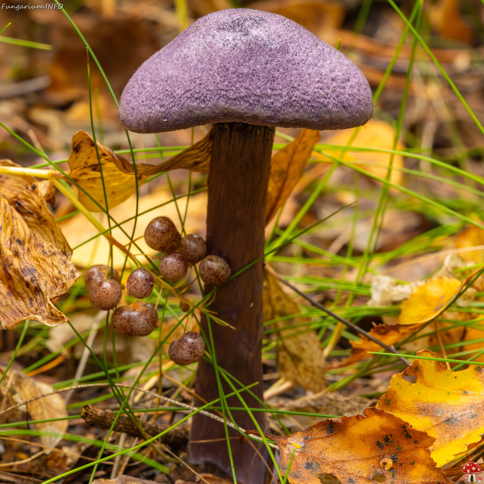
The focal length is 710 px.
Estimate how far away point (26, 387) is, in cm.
20.6
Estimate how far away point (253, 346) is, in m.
0.20
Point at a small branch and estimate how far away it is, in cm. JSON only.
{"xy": [342, 320], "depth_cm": 20.2}
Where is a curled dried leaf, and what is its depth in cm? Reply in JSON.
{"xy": [123, 169], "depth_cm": 17.8}
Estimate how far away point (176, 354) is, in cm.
17.5
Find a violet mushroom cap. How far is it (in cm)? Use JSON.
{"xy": [246, 78], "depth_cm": 15.5}
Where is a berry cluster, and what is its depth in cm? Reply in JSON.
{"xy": [145, 283], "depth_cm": 16.9}
